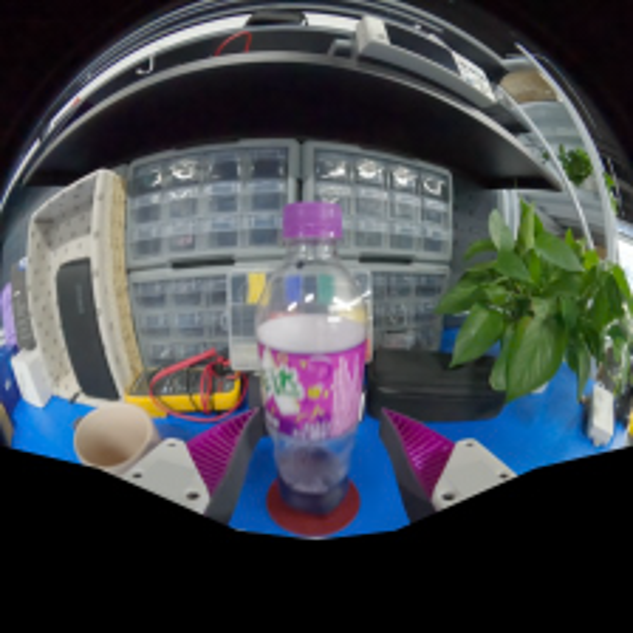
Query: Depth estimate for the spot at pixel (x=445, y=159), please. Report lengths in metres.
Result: roughly 0.438 metres
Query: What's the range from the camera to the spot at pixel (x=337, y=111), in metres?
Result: roughly 0.282 metres
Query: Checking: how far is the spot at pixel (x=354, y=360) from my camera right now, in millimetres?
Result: roughly 118 millimetres
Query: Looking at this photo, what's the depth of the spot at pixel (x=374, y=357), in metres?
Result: roughly 0.330 metres
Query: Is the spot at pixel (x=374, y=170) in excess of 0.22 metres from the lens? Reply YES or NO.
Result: YES
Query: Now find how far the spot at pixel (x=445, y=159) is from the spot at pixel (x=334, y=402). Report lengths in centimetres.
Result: roughly 60.0 centimetres
